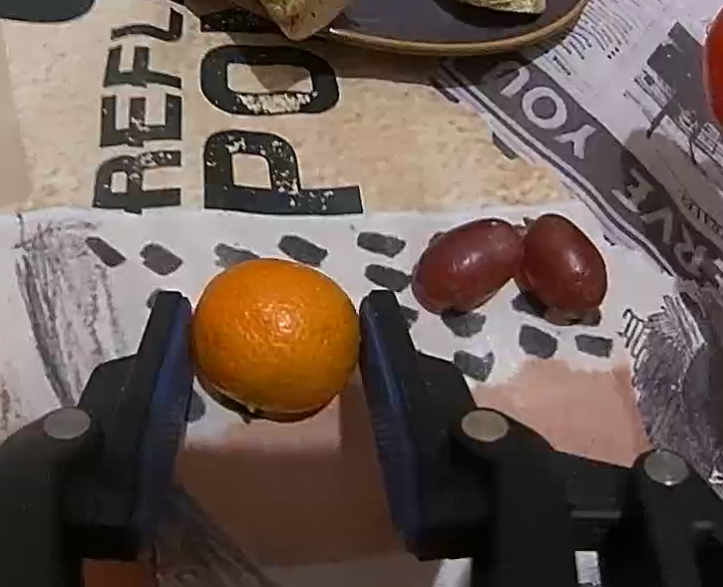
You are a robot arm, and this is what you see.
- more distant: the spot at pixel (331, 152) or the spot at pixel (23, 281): The spot at pixel (331, 152)
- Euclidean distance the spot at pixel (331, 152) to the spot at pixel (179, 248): 50 mm
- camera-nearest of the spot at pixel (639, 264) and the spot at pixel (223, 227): The spot at pixel (223, 227)
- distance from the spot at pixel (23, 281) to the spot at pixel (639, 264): 165 mm
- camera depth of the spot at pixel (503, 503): 72 mm
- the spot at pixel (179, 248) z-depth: 140 mm
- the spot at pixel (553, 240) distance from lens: 149 mm
